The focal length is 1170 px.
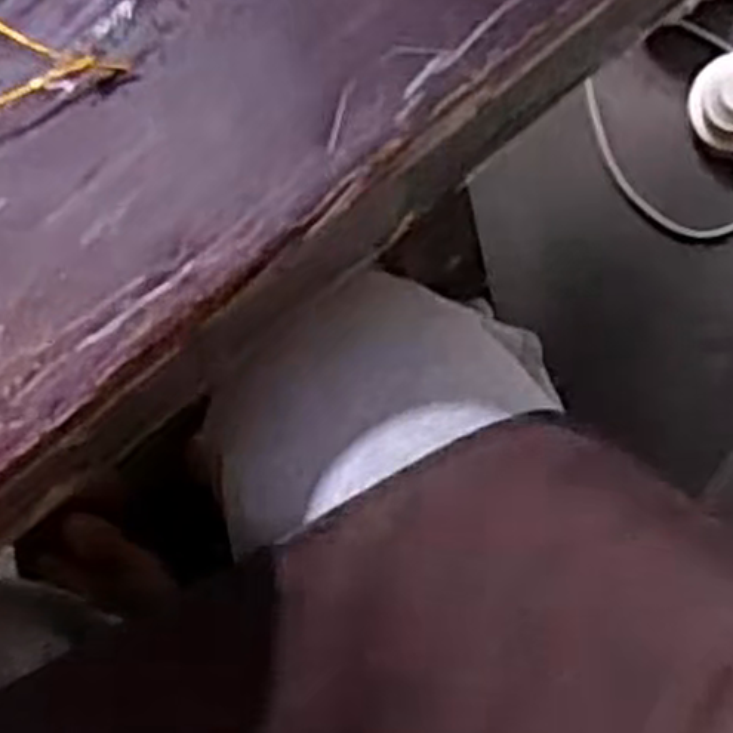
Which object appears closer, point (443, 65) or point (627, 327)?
point (443, 65)

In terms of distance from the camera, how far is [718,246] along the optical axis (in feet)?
3.31

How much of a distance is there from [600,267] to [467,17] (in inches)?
28.10

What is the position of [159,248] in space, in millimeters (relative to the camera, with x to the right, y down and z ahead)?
(-58, -33, 330)

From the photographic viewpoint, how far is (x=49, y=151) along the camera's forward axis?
1.113ft

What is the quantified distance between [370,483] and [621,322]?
2.313 feet

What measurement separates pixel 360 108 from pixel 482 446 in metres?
0.11

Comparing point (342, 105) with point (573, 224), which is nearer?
point (342, 105)

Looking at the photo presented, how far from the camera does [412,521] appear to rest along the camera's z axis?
0.36 m

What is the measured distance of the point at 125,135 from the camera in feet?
1.10

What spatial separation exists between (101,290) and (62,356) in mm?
21

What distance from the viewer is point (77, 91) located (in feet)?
1.12

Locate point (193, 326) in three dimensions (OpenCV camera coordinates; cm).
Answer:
(-4.8, -1.1, 32.9)

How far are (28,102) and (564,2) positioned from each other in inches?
5.99

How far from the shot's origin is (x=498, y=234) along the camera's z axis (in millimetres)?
1011

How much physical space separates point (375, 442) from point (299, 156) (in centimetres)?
8.9

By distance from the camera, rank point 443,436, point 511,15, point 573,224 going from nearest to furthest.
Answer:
1. point 511,15
2. point 443,436
3. point 573,224

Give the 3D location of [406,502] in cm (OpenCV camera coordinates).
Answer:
(1.3, 4.3, 36.2)

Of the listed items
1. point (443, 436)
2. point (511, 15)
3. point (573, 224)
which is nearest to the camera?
point (511, 15)

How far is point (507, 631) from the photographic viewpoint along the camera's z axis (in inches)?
15.03

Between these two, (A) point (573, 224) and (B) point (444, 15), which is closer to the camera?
(B) point (444, 15)

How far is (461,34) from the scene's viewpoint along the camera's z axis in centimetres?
32.6

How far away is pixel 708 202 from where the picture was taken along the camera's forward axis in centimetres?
100.8
